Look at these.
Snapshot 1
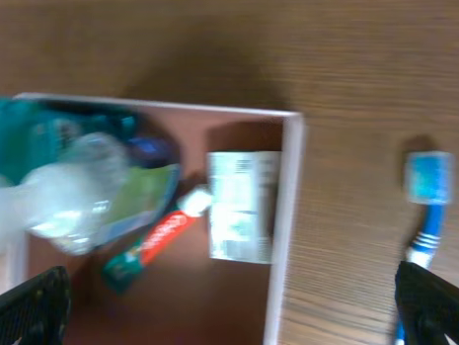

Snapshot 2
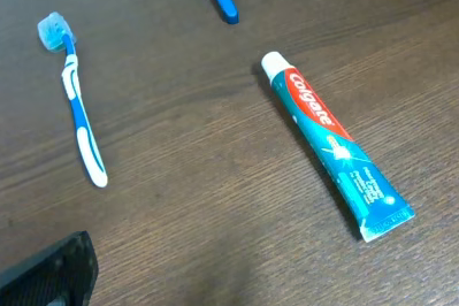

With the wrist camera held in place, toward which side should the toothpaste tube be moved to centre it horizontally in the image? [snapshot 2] Left
